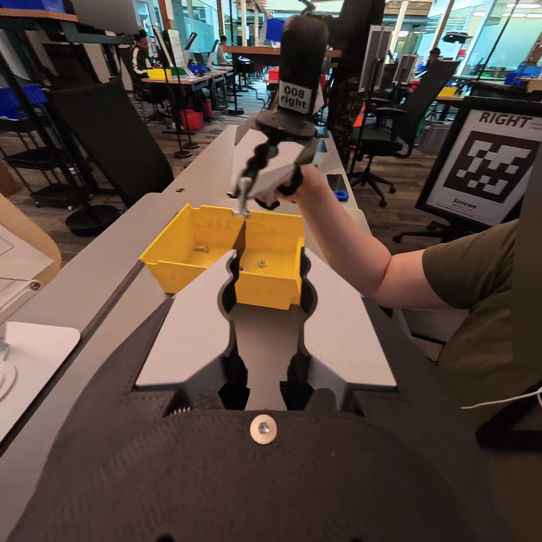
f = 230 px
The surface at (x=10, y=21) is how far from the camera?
1.452 meters
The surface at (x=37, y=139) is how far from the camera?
2.926 meters
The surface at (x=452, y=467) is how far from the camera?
0.048 meters
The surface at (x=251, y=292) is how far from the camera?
0.428 meters
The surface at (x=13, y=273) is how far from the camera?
0.288 meters
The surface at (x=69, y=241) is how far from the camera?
1.708 meters
